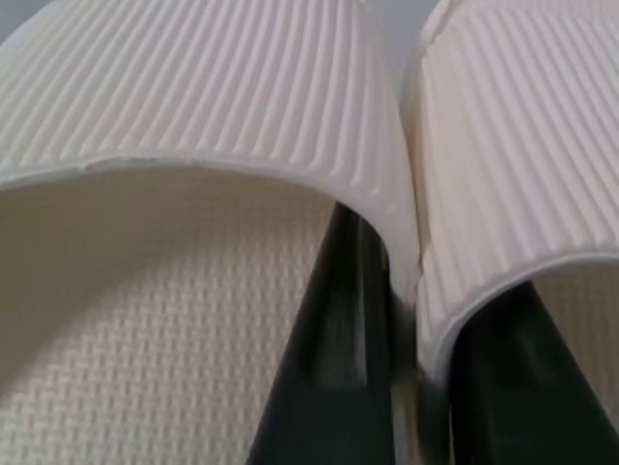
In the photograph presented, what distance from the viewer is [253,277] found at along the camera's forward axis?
0.133 m

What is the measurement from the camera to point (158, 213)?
0.448 feet

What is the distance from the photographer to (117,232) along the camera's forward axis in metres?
0.135

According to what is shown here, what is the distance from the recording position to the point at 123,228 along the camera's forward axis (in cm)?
13.5

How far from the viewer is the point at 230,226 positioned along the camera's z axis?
5.39 inches
